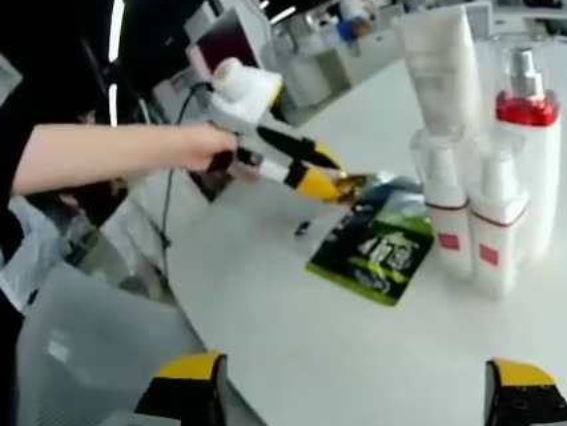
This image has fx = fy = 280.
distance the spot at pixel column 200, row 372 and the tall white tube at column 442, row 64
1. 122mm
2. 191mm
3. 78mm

2.

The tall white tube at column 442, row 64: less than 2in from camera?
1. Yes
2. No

2.

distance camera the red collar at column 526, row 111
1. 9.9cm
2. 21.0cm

1.

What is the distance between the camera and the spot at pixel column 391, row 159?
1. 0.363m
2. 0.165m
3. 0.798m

1.

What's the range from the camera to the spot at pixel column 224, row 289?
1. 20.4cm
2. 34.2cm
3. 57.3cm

2.

